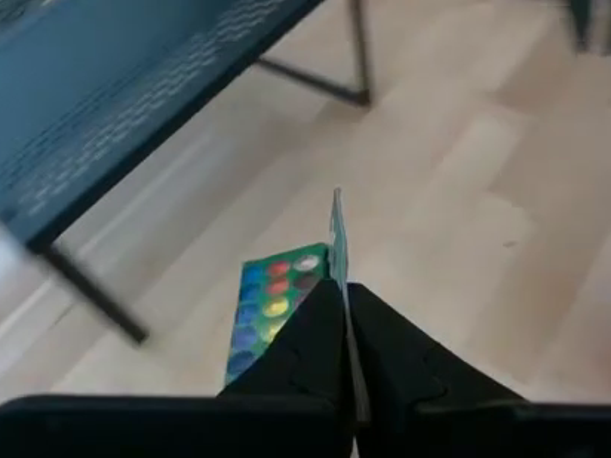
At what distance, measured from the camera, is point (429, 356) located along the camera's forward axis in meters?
0.071

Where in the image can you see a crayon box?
(285, 300)

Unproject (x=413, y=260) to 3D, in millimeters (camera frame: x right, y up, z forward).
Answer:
(87, -25, 395)

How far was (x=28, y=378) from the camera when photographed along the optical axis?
15.46 inches

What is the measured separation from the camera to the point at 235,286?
1.340 ft

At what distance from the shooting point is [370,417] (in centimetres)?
7.8

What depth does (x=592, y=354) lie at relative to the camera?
1.090ft

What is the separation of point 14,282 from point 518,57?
56.0 centimetres

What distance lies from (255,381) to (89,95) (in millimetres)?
340

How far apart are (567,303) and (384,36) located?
1.201 feet

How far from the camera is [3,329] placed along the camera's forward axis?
42.4 centimetres

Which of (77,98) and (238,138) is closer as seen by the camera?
(77,98)

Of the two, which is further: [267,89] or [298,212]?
[267,89]

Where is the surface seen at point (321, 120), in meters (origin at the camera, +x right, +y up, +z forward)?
(0.016, 0.114, 0.505)

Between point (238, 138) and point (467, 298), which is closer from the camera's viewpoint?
point (467, 298)

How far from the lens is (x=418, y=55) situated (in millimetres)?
537

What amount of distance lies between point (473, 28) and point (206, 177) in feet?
1.139

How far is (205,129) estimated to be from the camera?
52.6cm
